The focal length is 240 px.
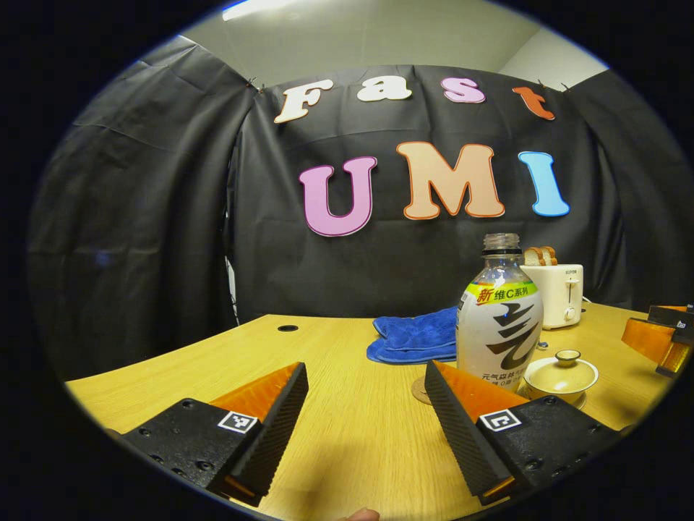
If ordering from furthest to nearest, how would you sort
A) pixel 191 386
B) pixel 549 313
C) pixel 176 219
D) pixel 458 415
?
pixel 176 219, pixel 549 313, pixel 191 386, pixel 458 415

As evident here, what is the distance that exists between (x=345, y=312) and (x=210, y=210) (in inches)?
22.86

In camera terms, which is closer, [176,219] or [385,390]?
[385,390]

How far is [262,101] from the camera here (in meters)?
0.750

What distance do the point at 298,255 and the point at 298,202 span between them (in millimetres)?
199

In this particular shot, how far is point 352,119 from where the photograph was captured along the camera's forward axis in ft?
2.339

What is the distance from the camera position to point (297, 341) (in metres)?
0.430

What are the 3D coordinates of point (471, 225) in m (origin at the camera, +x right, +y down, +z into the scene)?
(0.386, -0.127, 0.638)

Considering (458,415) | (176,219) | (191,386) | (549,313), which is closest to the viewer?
(458,415)

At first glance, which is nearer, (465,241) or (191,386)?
(191,386)

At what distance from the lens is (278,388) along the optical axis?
0.330ft

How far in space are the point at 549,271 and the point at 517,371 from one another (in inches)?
14.57

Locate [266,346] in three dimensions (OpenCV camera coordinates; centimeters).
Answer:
(-15.6, 18.4, 39.3)

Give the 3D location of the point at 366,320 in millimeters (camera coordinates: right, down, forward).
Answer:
(50, 183, 595)

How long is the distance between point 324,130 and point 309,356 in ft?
2.678

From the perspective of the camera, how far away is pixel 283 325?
1.813 ft

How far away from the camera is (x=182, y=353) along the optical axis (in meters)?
0.322

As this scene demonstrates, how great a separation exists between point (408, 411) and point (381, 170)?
0.714 meters

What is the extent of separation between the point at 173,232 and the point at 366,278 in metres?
0.628

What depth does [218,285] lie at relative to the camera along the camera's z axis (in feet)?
2.220

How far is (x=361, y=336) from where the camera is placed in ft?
1.490

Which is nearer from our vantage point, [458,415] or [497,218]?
[458,415]

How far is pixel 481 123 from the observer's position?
64.4cm
